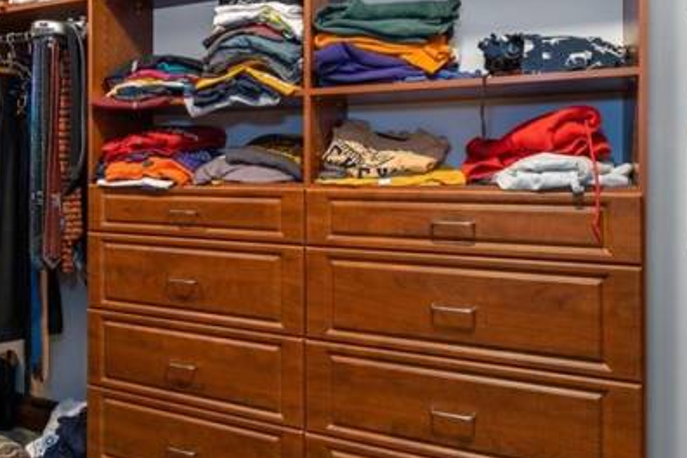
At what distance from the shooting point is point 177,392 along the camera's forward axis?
1960 mm

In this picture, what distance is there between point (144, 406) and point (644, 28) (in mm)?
1698

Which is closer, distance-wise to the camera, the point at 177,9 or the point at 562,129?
the point at 562,129

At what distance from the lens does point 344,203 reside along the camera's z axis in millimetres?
1762

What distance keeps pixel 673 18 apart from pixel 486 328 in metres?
0.97

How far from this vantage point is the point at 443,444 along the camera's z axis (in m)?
1.73

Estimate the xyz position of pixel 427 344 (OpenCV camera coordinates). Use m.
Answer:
(0.19, 0.28, 1.72)

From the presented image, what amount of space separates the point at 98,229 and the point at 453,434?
121 cm

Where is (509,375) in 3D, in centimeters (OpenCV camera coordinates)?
(37, 34, 167)

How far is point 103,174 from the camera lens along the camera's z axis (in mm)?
2041

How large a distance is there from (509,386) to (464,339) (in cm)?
14

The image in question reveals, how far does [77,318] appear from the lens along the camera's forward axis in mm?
2580

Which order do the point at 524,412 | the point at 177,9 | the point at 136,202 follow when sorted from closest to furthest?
the point at 524,412, the point at 136,202, the point at 177,9

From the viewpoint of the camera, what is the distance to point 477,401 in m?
1.69

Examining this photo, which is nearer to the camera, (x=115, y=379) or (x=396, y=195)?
(x=396, y=195)

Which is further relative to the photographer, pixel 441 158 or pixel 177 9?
pixel 177 9

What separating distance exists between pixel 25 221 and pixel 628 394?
6.38 feet

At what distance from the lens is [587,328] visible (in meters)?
1.62

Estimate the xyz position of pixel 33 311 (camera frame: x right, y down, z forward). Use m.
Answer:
(-1.15, 0.31, 2.27)

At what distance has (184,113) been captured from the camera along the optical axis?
2.30 meters

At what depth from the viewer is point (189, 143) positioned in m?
2.06

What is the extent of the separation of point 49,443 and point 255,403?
0.93 meters

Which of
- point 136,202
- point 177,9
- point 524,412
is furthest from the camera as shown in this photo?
point 177,9
